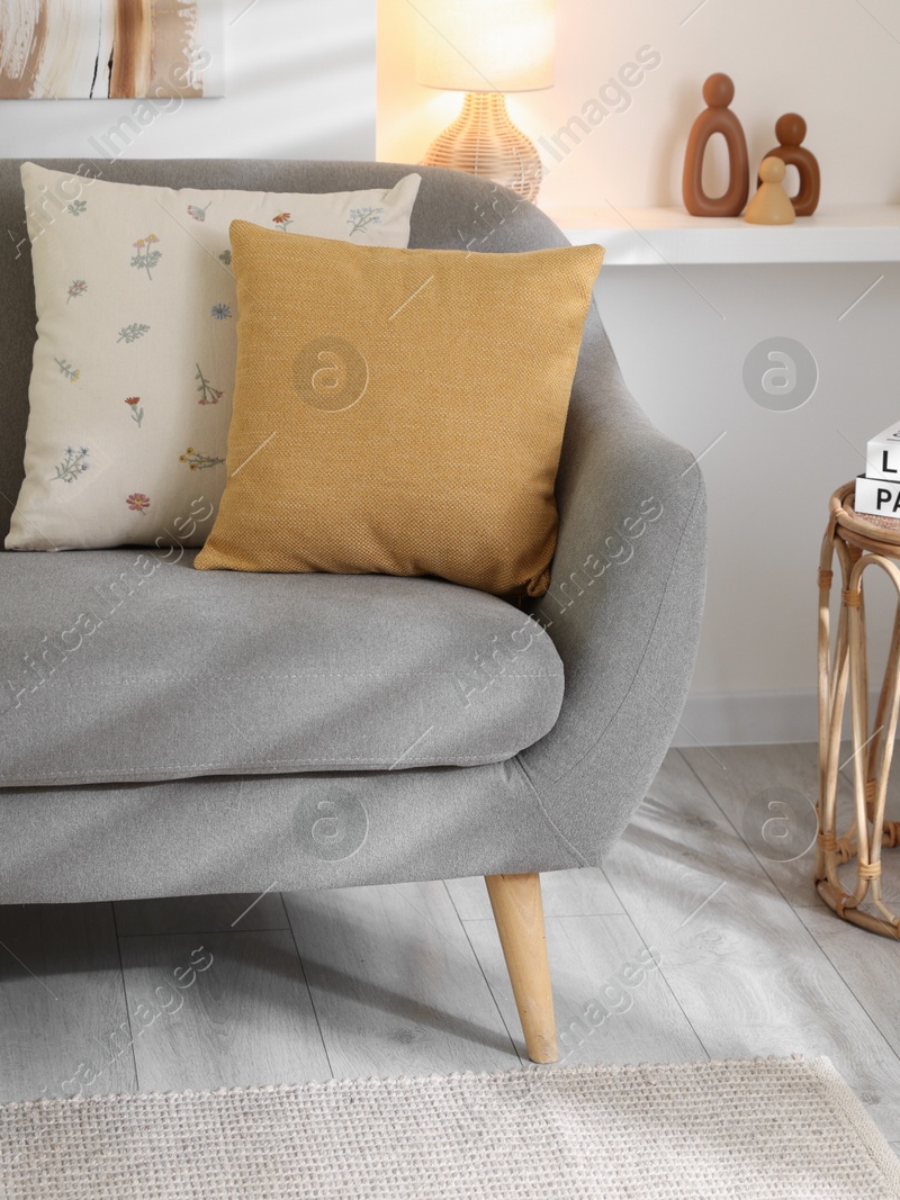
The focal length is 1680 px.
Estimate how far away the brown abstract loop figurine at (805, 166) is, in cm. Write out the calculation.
Edge pixels: (782, 115), (812, 214)
Real span ≈ 15.4 cm
Apparent span = √((812 − 782)² + (214 − 115)²) = 103 px
Depth = focal length × real span ÷ apparent span = 1680 × 15.4 ÷ 103 = 251.2 cm
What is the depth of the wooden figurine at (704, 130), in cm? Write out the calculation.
Edge pixels: (715, 73), (715, 216)
Real span ≈ 21.2 cm
Apparent span = 216 − 73 = 143 px
Depth = focal length × real span ÷ apparent span = 1680 × 21.2 ÷ 143 = 249.1 cm
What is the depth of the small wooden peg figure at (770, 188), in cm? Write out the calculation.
Edge pixels: (769, 156), (769, 225)
Real span ≈ 10.1 cm
Apparent span = 225 − 156 = 69 px
Depth = focal length × real span ÷ apparent span = 1680 × 10.1 ÷ 69 = 245.9 cm
